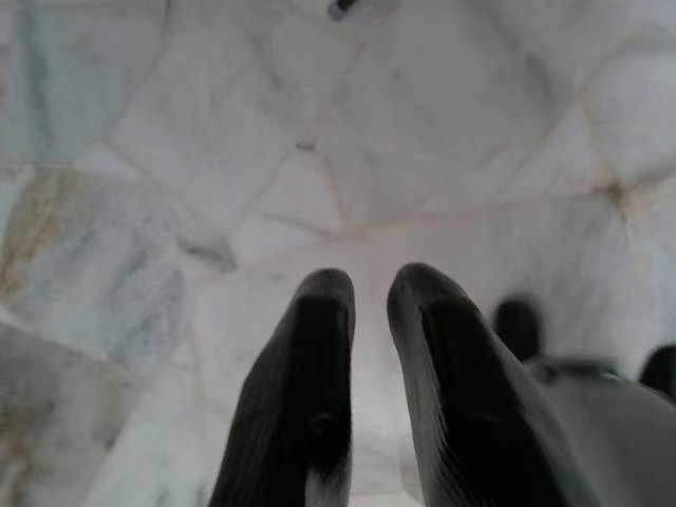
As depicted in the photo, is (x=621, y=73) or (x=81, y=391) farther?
(x=81, y=391)

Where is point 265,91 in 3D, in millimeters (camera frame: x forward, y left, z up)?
(722, 129, 271)

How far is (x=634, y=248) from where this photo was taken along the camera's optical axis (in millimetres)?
608

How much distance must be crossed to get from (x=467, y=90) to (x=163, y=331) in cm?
63.7

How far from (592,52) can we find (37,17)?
3.404 ft

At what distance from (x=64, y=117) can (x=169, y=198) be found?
1.028 ft

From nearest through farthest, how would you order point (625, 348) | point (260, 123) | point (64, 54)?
point (625, 348) → point (260, 123) → point (64, 54)

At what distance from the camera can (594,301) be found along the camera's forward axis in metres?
0.614

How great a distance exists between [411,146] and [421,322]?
62.9 cm

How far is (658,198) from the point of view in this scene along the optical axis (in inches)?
23.82

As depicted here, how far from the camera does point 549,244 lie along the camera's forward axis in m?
0.626

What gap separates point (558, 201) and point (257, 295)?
19.10 inches

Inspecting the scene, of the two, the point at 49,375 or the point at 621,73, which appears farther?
the point at 49,375

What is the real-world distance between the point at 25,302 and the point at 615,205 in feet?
3.393

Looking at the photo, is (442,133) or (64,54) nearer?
(442,133)

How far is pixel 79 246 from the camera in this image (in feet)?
2.603

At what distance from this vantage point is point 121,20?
84.3 centimetres

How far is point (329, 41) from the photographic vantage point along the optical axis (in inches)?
27.53

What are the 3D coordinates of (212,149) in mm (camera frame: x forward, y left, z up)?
(741, 223, 178)

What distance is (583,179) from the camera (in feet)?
2.040

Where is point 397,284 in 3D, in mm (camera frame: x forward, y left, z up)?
(94, -12, -7)

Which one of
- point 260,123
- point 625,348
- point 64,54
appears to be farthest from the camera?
point 64,54

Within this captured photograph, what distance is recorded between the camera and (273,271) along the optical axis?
708 millimetres
